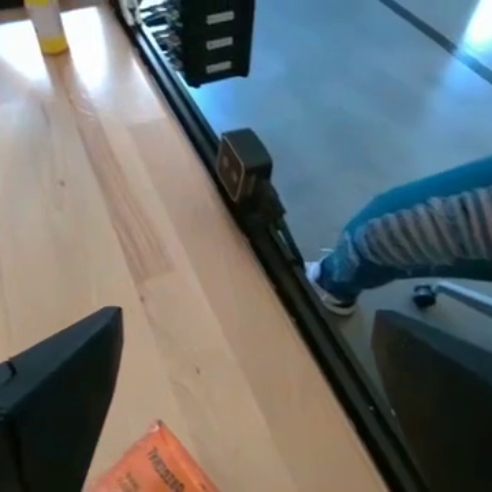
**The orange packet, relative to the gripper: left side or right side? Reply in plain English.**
Measured against the claw, the orange packet lies left.

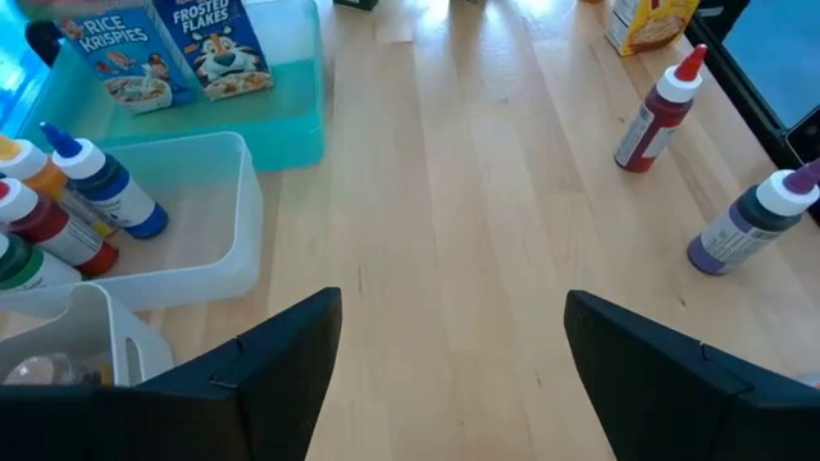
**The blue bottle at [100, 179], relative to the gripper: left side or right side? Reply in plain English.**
Measured against the claw, the blue bottle at [100, 179] lies left.

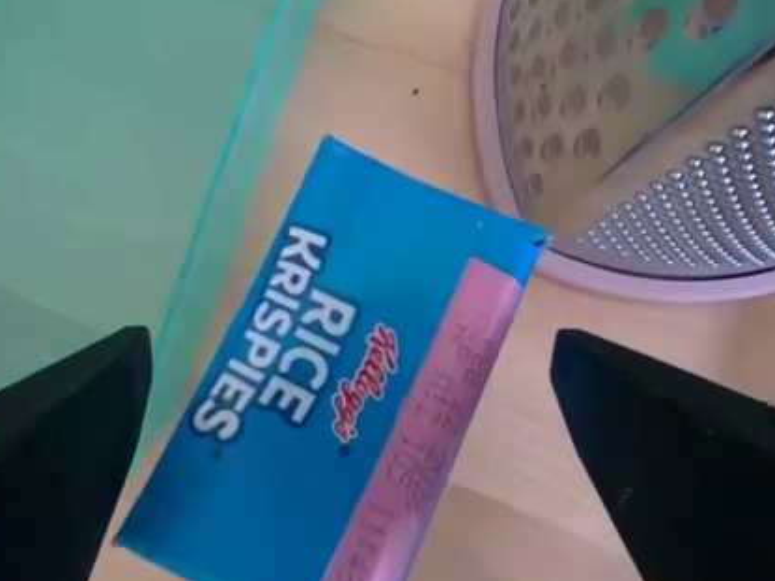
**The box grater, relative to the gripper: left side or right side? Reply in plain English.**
Measured against the claw, the box grater lies right.

